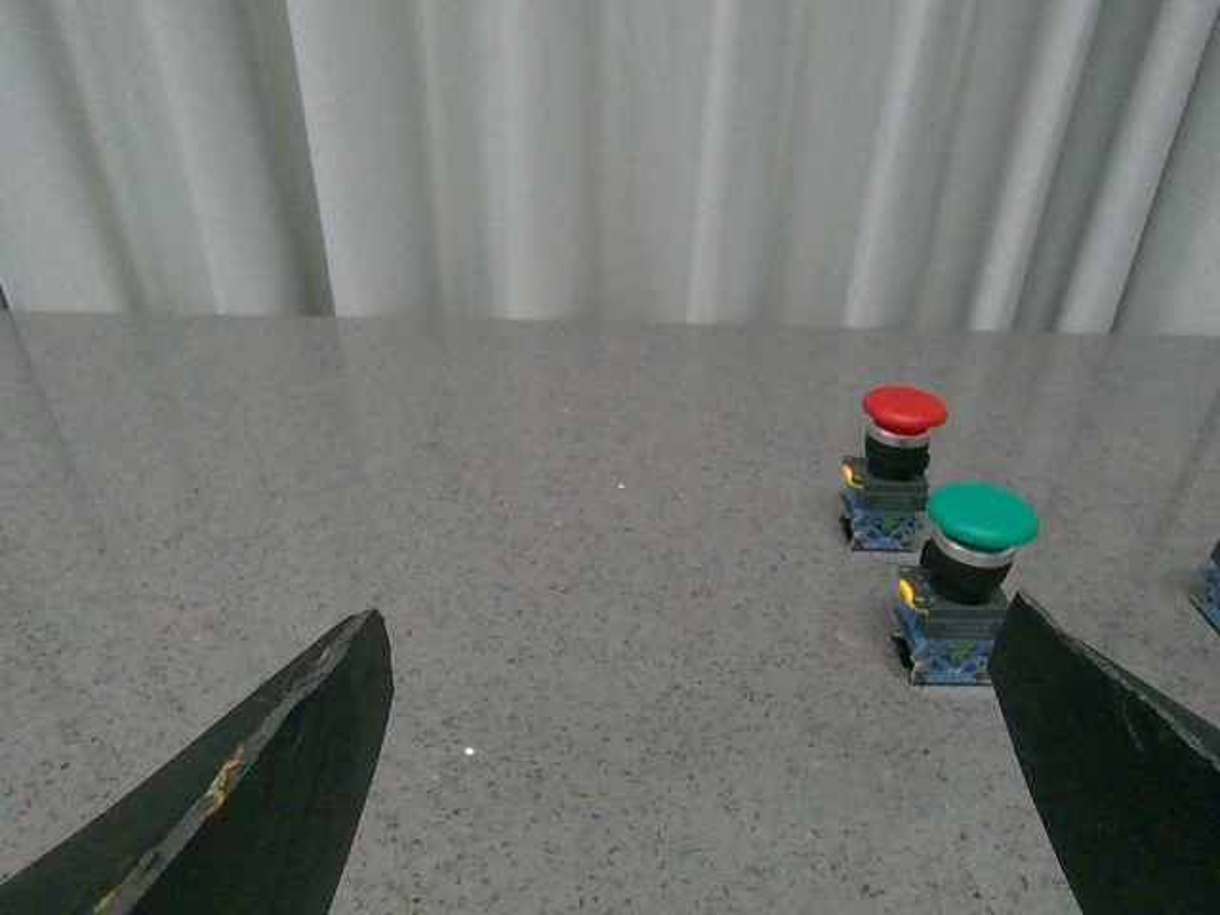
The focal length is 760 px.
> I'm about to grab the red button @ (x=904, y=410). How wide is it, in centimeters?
3.6 cm.
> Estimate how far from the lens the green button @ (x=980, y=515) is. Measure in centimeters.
27.4 cm.
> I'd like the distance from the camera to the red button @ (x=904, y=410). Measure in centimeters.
34.7 cm.
